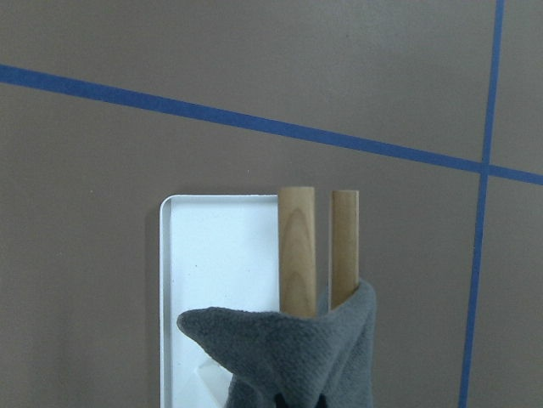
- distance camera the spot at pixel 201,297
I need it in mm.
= 265
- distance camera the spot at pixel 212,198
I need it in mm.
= 268
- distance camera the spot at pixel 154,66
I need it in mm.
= 254
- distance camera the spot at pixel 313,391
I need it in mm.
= 110
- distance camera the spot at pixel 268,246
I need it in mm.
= 284
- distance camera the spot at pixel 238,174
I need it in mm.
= 276
